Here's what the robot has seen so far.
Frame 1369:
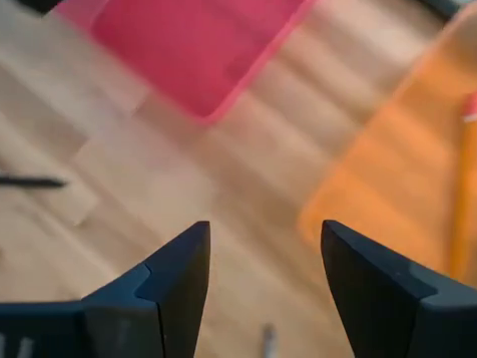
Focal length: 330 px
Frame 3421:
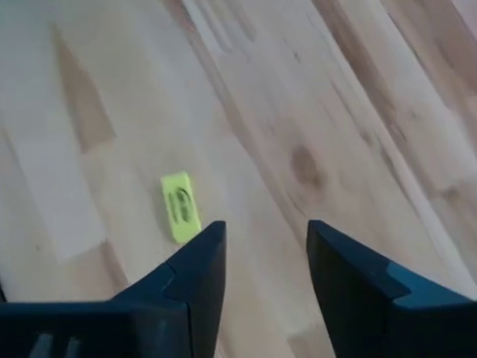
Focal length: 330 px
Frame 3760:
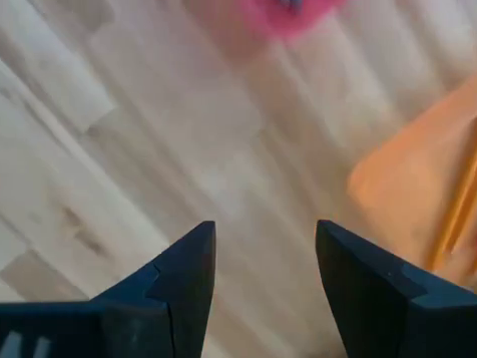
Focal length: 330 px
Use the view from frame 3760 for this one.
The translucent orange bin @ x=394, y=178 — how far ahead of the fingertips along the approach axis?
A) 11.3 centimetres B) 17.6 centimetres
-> B)
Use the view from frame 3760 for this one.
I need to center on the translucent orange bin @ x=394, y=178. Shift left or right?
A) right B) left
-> A)
